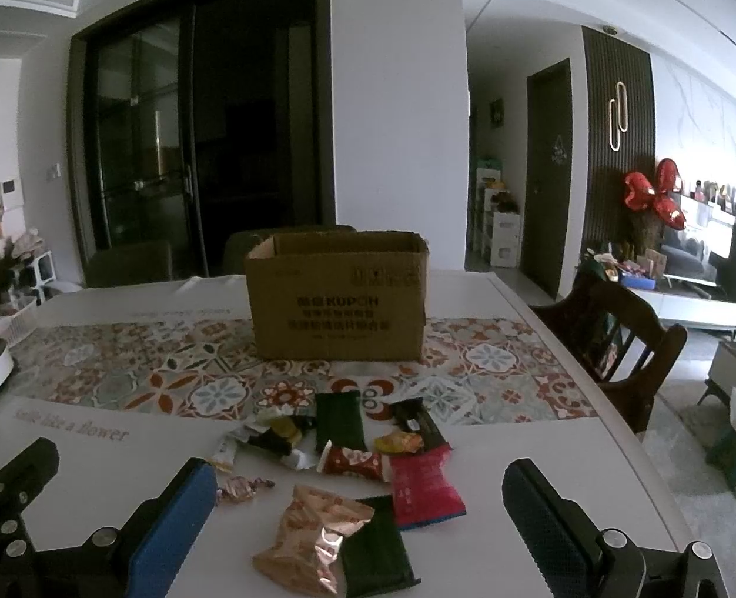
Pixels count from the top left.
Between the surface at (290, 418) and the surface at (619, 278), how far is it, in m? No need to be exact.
2.41 m
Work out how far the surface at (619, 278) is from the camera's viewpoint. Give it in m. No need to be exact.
1.99 m
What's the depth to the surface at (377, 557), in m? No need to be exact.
0.20 m
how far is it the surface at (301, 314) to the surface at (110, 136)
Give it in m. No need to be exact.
2.00 m
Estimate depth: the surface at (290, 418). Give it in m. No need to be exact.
0.35 m
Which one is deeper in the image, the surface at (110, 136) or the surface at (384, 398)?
the surface at (110, 136)
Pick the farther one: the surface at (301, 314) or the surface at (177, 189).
the surface at (177, 189)
